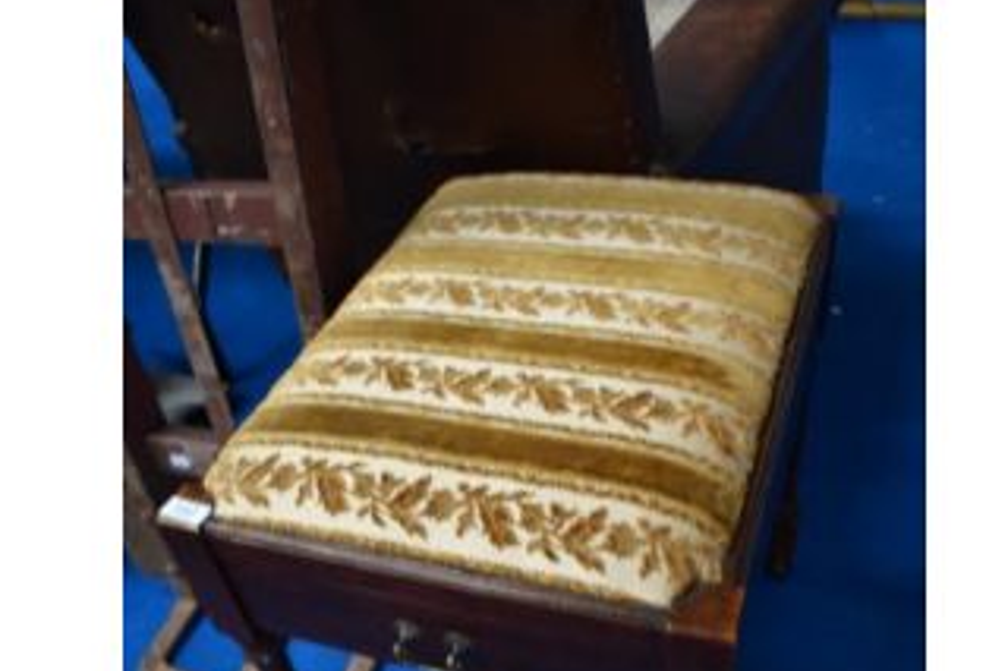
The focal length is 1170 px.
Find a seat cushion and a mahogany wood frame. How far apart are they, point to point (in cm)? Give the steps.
Seat cushion: pixel (540, 382), depth ≈ 78.4 cm
Mahogany wood frame: pixel (518, 650), depth ≈ 76.1 cm
Difference across the image ≈ 17.7 cm
Depth difference = 78.4 - 76.1 = 2.3 cm
Distance = sqrt(difference across the image^2 + depth difference^2) = sqrt(17.7^2 + 2.3^2) = 17.8 cm
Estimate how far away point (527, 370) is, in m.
0.795
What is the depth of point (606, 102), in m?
0.988
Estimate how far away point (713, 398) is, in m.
0.773
